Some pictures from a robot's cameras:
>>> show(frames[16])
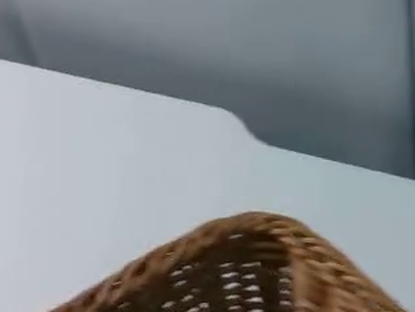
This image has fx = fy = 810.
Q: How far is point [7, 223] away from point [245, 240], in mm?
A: It comes to 230 mm.
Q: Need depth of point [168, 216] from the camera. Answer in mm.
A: The depth is 574 mm.
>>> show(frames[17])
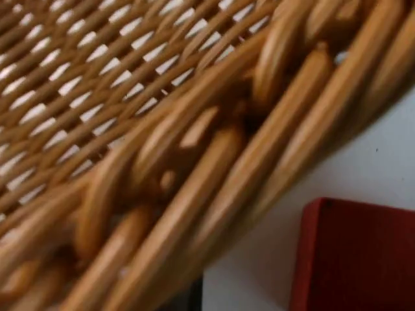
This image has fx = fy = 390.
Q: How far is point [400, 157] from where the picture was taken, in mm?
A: Approximately 197 mm.
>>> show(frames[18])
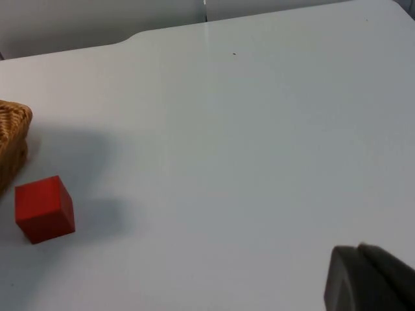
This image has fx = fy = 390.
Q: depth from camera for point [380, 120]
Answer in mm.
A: Its depth is about 531 mm.
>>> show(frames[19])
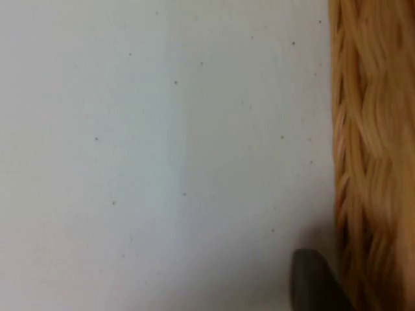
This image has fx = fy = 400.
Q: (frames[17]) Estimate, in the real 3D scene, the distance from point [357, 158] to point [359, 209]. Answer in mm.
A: The distance is about 60 mm.
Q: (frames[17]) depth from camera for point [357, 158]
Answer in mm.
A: Close to 198 mm.
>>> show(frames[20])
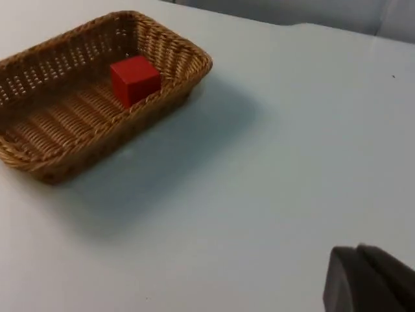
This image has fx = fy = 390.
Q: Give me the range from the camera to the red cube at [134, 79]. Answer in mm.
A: 509 mm, roughly.
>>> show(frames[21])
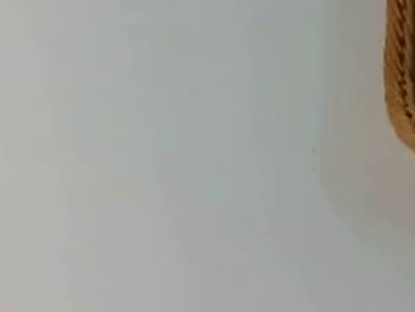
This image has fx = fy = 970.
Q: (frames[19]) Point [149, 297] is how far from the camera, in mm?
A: Maybe 114 mm.
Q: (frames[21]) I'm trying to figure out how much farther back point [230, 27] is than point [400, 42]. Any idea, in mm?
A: 107 mm.
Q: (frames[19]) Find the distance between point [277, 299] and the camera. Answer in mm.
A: Roughly 124 mm from the viewpoint.
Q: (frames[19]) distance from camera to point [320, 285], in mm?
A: The depth is 92 mm.
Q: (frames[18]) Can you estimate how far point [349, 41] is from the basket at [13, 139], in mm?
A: Roughly 534 mm in a straight line.
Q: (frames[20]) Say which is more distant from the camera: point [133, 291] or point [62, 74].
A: My answer is point [62, 74].
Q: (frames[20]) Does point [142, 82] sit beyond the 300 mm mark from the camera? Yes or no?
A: Yes.
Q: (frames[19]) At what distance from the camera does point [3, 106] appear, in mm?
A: Roughly 107 mm from the viewpoint.
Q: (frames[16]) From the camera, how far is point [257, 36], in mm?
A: About 651 mm.
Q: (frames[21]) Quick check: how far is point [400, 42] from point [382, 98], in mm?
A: Around 67 mm.
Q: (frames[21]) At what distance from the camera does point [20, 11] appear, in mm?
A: Point [20, 11] sits about 608 mm away.
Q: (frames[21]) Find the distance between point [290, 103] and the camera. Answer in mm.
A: Its depth is about 543 mm.
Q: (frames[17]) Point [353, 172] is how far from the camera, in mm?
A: Its depth is about 197 mm.
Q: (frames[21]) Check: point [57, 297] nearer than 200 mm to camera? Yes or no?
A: No.
